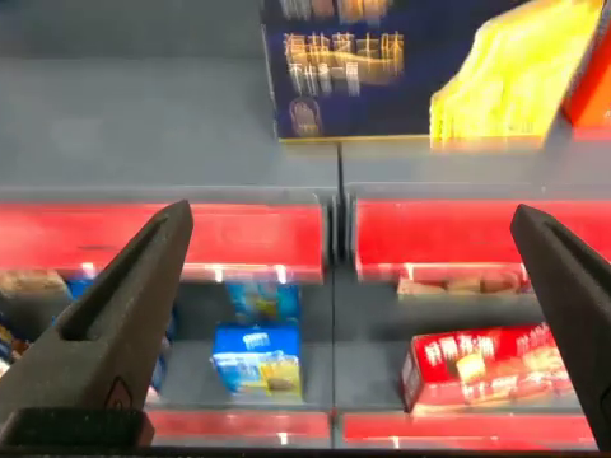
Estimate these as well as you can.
Note to self: check how much farther the surface at (281, 364) is from the camera than the surface at (540, 220). (Unit: cm)
Answer:
37.2 cm.
what depth is the surface at (233, 409) at
(Unit: cm)
Answer:
55.1 cm.
So how far away from us is the surface at (43, 74) in this picture in cm?
Answer:
31.7 cm.
Estimate depth: the surface at (298, 307). (Unit: cm)
Answer:
59.2 cm.
what is distance of the surface at (158, 293) to the camera
(Unit: cm)
Answer:
9.8 cm.
What distance is the surface at (587, 172) from the camera at in cm?
Answer:
22.7 cm.
